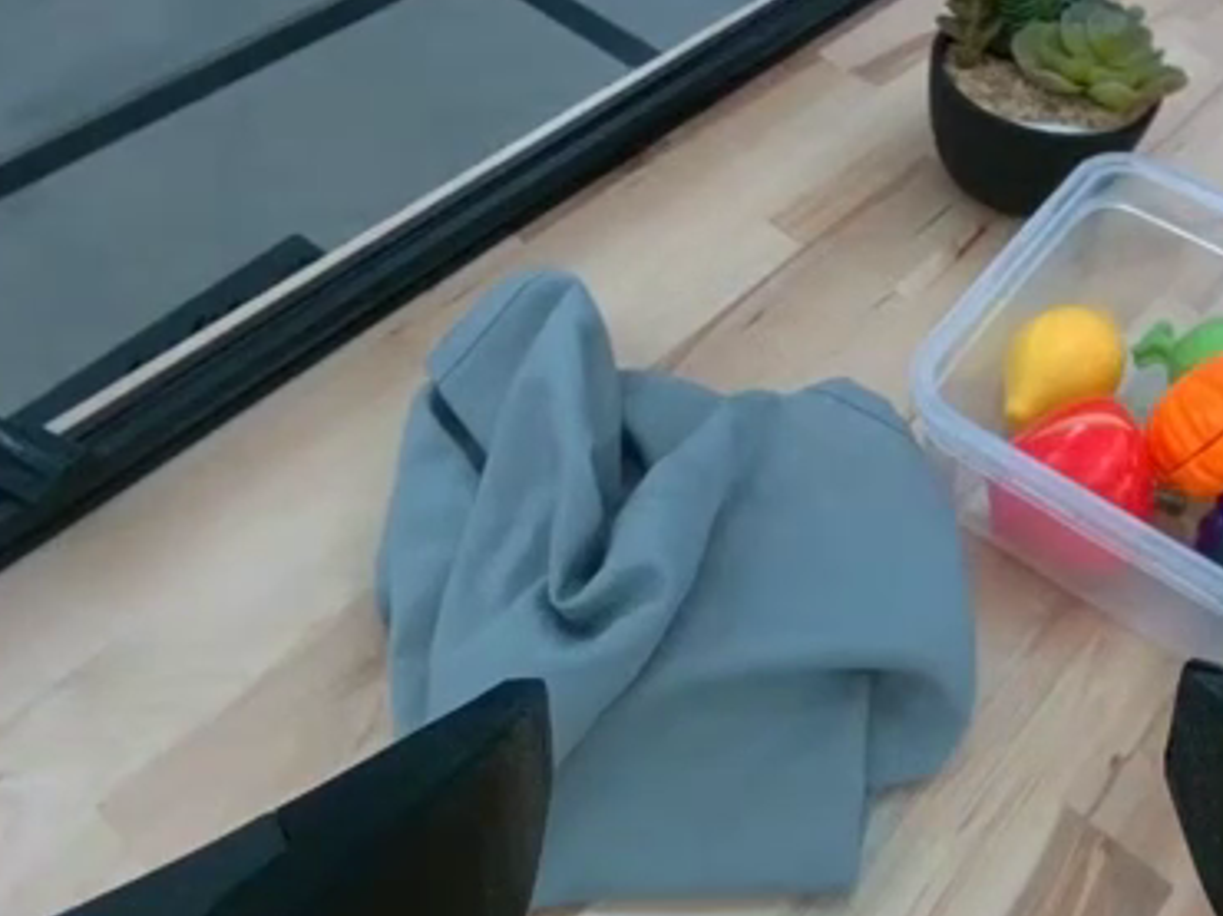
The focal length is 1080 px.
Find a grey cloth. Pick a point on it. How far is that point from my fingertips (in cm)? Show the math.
Where the fingertips would meet: at (853, 720), depth ~ 11.0 cm
Grey cloth: at (672, 543), depth ~ 30.3 cm
Ahead = object depth - fingertip depth = 30.3 - 11.0 = 19.3 cm
Right of the fingertips ~ -3.3 cm
Down from the fingertips ~ -1.6 cm
Total distance = sqrt(ahead**2 + right**2 + down**2) = sqrt(19.3**2 + (-3.3)**2 + (-1.6)**2) = 19.6 cm
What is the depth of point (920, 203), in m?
0.496
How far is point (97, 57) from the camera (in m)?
1.787
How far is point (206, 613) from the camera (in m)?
0.356
